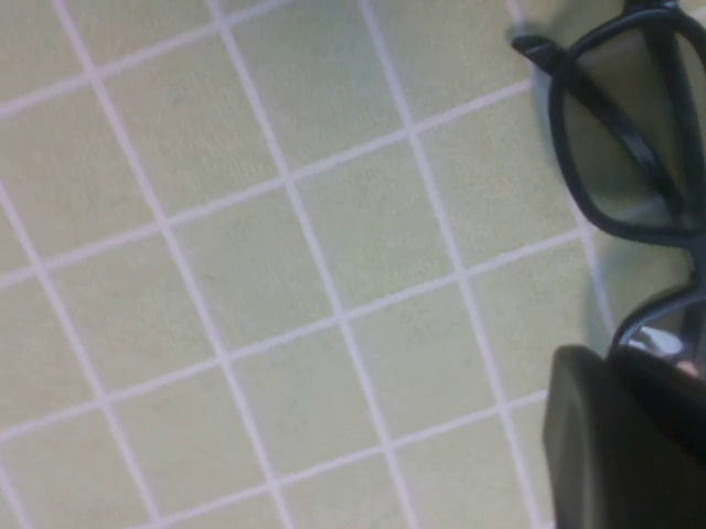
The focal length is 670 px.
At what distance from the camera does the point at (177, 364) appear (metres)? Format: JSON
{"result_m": 0.214}
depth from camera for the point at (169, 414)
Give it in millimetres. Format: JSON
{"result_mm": 217}
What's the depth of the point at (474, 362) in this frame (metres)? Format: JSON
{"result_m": 0.219}
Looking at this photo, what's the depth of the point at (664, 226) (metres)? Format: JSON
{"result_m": 0.213}
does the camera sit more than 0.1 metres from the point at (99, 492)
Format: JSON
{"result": true}
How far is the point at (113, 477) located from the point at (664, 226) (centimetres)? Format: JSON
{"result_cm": 19.5}
